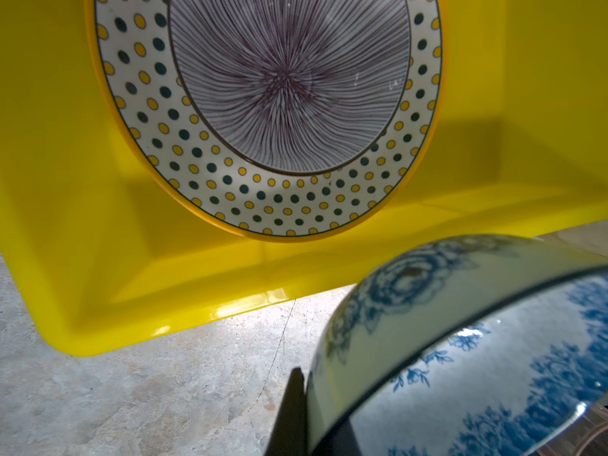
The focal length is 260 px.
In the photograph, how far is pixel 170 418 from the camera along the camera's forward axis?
9.84 inches

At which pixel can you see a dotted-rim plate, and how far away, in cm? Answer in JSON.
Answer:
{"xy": [264, 198], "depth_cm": 15.9}

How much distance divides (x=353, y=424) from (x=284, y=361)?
155 millimetres

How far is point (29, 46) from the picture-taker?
13.6cm

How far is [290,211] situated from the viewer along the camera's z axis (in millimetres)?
163

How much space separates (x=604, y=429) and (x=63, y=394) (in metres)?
0.49

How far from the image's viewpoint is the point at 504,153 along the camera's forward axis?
24.3 cm

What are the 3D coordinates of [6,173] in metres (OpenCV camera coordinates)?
(-0.125, -0.022, 0.110)

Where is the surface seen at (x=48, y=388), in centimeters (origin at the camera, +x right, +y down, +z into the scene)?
(-22.3, 13.1, 22.3)

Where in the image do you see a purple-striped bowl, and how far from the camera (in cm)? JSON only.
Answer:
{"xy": [287, 79], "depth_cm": 14.1}

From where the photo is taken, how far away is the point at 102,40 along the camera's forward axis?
12.9 cm

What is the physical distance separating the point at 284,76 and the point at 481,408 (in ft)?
0.60

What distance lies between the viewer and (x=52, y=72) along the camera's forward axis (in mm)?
148

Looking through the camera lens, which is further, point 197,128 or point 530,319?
point 197,128

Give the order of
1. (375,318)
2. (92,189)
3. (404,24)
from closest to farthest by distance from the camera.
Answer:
(375,318), (404,24), (92,189)

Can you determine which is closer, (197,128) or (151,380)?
(197,128)

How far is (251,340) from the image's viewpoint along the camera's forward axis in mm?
248

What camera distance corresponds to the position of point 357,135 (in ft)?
0.51

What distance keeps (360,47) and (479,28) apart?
16.3 cm
